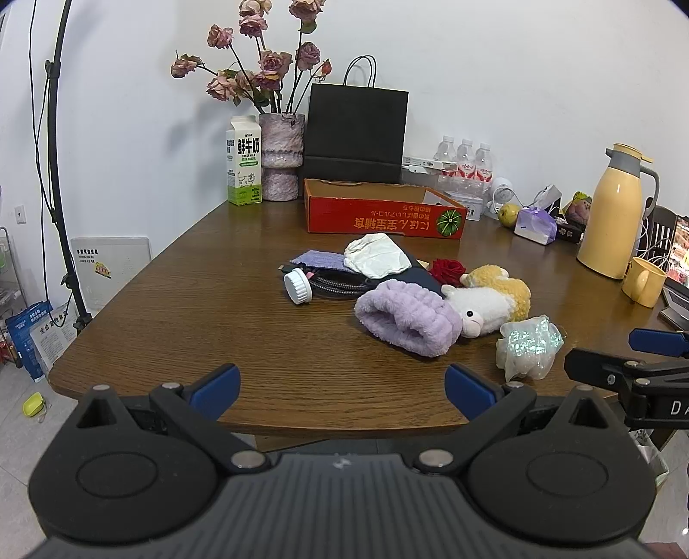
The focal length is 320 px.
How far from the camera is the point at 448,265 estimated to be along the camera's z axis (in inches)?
16.50

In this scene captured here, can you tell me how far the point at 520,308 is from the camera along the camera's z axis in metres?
0.317

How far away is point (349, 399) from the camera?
0.811 feet

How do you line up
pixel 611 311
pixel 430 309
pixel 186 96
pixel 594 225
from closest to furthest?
pixel 430 309 < pixel 611 311 < pixel 594 225 < pixel 186 96

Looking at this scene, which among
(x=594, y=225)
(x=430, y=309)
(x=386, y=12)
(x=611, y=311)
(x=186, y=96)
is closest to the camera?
(x=430, y=309)

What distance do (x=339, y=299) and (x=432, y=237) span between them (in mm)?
336

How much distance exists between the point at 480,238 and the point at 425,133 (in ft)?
1.275

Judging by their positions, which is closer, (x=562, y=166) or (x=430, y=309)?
(x=430, y=309)

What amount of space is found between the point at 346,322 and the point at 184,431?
0.919 feet

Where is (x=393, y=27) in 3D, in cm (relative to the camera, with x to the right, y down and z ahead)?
(14.7, -75.3, 69.5)

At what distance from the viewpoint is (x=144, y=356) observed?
0.261 metres

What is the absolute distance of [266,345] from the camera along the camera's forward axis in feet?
0.977

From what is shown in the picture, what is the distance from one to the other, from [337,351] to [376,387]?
0.184ft

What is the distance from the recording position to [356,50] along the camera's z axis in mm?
734

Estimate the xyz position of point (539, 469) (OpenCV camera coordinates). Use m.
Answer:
(0.040, 0.037, 0.048)

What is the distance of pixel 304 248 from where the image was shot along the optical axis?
529 mm

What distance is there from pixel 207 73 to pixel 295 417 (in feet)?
3.193

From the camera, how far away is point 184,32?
0.663 m

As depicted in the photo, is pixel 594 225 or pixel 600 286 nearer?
pixel 600 286

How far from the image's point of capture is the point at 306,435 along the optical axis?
0.218m

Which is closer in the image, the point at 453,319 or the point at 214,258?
the point at 453,319

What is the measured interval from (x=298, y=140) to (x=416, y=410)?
0.729 m

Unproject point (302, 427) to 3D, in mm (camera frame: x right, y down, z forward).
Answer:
(-29, 102, 218)
